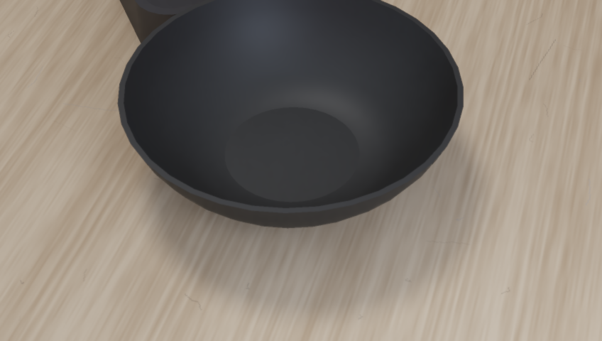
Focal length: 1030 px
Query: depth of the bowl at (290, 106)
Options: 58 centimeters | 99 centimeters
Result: 58 centimeters
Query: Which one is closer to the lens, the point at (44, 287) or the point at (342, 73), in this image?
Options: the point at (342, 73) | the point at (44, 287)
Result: the point at (44, 287)
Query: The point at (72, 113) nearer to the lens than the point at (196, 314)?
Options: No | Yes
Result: No
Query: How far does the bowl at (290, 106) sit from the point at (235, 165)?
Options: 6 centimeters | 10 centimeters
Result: 6 centimeters
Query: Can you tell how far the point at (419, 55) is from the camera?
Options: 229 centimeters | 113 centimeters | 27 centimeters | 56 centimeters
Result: 56 centimeters
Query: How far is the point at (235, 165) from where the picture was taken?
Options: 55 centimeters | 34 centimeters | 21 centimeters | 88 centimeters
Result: 55 centimeters
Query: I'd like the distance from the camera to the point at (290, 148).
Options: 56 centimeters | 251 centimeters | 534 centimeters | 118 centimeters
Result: 56 centimeters
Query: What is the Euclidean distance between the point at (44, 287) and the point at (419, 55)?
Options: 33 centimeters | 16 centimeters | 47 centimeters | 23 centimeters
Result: 23 centimeters
